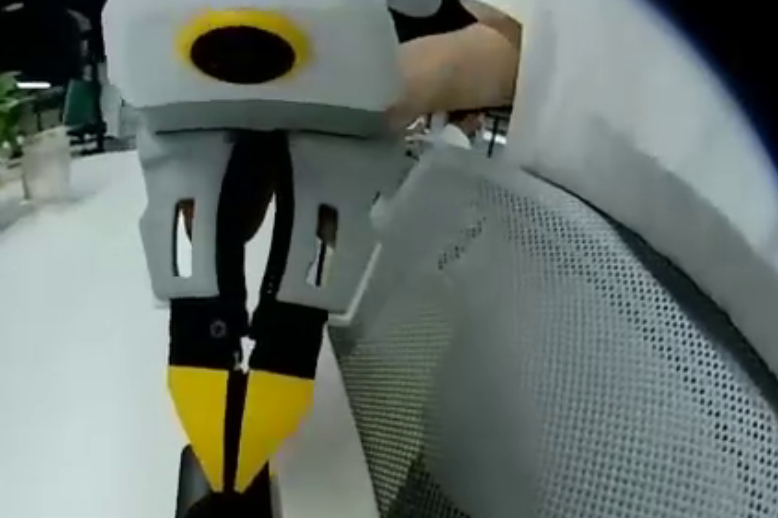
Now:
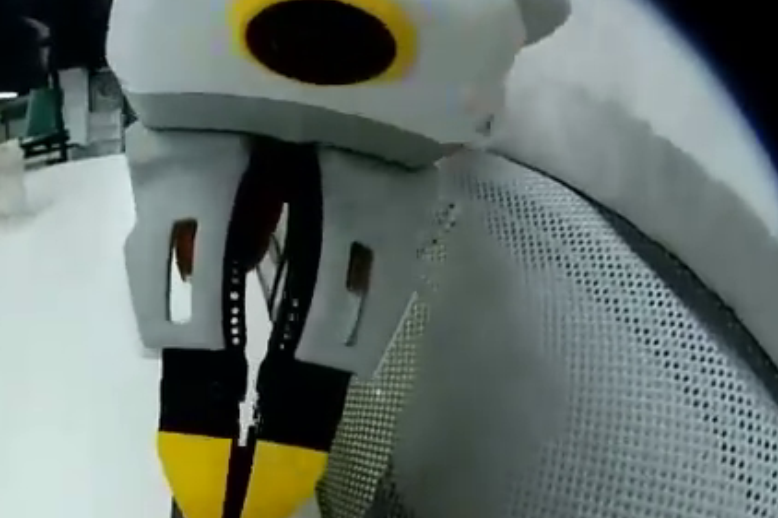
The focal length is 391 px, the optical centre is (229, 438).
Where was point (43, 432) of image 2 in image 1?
[104, 398]
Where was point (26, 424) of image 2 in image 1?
[87, 391]
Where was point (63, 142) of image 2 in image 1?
[100, 134]
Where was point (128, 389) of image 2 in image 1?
hidden
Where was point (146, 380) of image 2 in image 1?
hidden
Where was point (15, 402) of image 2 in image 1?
[74, 370]
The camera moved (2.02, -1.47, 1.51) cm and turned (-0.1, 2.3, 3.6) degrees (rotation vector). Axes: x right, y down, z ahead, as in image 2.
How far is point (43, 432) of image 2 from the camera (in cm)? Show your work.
In image 1: (104, 398)
Lens distortion: too large to triangulate
Depth by eye ≈ 19.6 cm
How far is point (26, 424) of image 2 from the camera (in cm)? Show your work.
In image 1: (87, 391)
Lens distortion: too large to triangulate
Depth by eye ≈ 19.9 cm
